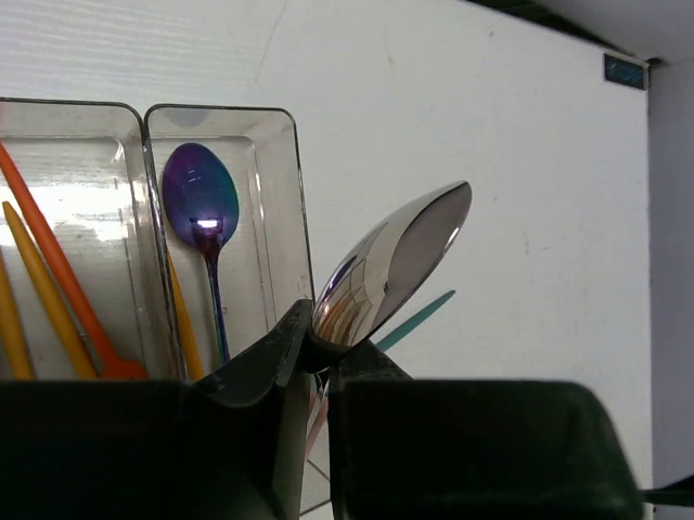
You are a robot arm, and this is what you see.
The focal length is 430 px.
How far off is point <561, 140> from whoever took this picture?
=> About 18.4 inches from the camera.
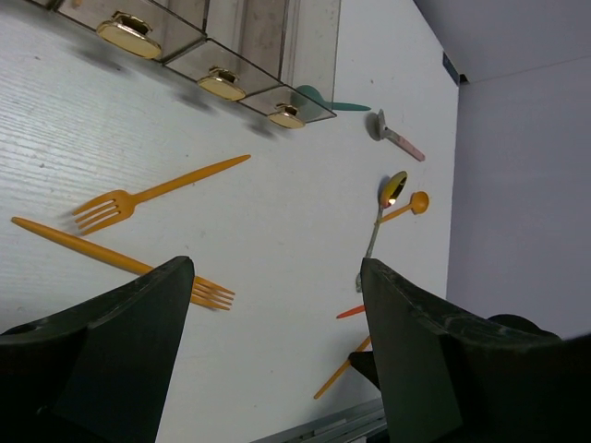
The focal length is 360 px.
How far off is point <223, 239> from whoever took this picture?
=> About 13.6 inches from the camera.
